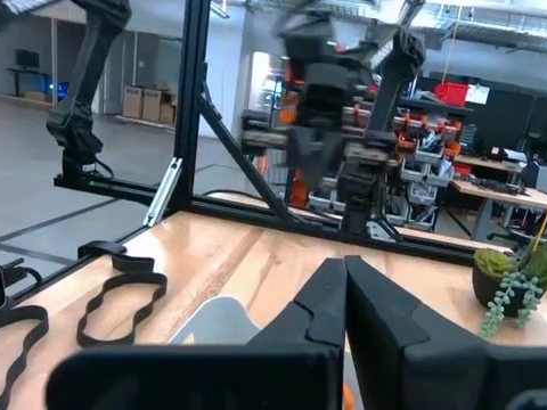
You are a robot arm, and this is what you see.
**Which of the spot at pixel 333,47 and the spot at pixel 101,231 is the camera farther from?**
The spot at pixel 101,231 is further.

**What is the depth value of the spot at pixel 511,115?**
Close to 3.44 metres.

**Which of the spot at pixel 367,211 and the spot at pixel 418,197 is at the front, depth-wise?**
The spot at pixel 367,211, I think.

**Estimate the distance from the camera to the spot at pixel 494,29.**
3.80 metres.

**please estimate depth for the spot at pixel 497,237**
That's 3.28 metres.

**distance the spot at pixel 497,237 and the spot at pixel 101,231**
About 3.31 metres, straight-line.

